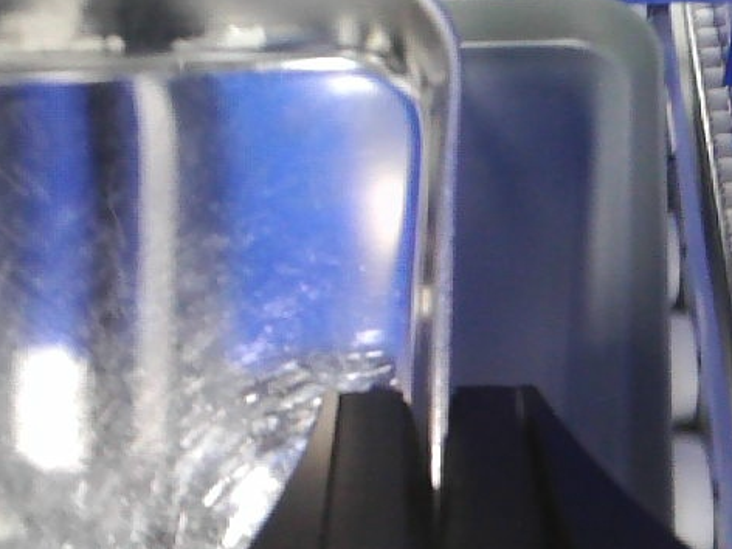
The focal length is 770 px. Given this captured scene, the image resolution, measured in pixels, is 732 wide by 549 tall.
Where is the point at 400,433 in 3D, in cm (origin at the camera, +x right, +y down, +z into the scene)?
(0.5, 2.1, 10.2)

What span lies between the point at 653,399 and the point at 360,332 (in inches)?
3.68

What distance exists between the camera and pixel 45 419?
0.646ft

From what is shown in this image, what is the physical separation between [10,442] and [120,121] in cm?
8.8

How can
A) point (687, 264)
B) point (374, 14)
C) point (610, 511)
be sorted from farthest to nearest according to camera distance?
point (687, 264) > point (374, 14) > point (610, 511)

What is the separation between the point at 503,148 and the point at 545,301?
58mm

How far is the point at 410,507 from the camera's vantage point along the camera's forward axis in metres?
0.089

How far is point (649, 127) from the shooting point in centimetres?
25.4

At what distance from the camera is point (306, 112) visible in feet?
0.697

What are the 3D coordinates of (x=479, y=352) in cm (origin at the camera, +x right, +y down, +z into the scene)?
(3.6, 2.5, 24.0)

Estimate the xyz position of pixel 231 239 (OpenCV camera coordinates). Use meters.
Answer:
(-0.035, -0.009, 0.205)

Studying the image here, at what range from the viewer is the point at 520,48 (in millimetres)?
278

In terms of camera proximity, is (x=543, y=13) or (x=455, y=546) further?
(x=543, y=13)

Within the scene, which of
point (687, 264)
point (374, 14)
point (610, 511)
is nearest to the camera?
point (610, 511)

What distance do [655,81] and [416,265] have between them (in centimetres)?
13.0

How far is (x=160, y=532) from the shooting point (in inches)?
7.31

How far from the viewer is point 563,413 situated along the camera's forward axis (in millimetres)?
226

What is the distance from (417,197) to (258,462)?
7.6cm

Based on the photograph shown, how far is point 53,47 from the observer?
0.225 meters

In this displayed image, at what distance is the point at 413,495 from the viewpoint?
0.300 feet

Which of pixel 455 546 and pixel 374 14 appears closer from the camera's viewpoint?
pixel 455 546

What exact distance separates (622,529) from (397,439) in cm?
3.2

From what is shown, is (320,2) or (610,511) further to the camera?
(320,2)
